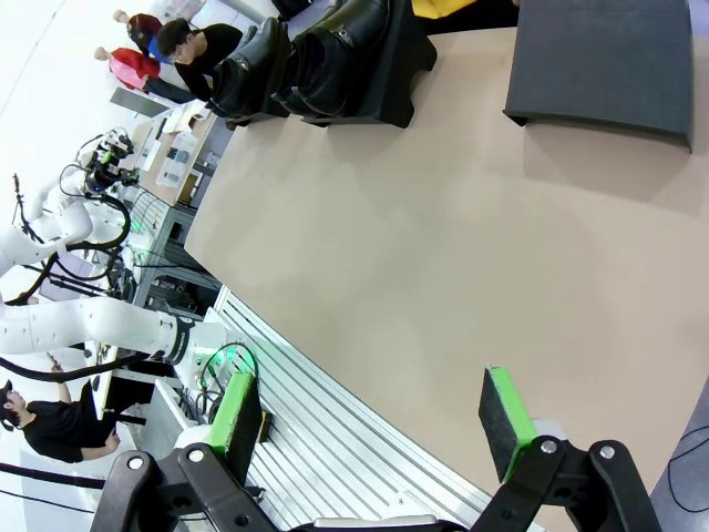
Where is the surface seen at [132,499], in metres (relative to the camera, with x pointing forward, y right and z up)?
(0.081, -0.058, -0.058)

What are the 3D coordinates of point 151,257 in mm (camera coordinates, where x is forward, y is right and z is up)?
(1794, -1001, 79)

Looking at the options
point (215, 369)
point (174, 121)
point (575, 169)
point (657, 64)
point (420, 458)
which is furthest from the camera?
point (174, 121)

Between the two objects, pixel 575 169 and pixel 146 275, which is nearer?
pixel 575 169

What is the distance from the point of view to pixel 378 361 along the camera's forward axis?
510 millimetres

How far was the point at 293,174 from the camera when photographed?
795mm

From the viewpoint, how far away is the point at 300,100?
59.7 cm

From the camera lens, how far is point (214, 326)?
3.418 feet

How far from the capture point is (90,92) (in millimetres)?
2723

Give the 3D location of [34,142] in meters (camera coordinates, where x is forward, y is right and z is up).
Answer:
(2.522, -2.756, 1.130)

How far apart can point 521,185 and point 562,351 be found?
199 mm

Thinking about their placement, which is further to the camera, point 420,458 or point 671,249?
point 420,458

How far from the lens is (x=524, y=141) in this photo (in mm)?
448

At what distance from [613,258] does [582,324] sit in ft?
0.24

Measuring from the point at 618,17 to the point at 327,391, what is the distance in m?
0.76

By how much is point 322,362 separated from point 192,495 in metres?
0.49

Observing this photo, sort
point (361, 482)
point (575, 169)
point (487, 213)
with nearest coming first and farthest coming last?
1. point (575, 169)
2. point (487, 213)
3. point (361, 482)

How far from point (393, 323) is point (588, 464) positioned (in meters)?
0.42

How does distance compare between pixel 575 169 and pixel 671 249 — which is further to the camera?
pixel 575 169

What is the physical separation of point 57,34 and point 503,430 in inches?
159.23

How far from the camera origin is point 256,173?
0.92m

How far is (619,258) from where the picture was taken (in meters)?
0.34

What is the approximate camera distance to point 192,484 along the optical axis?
0.290 feet
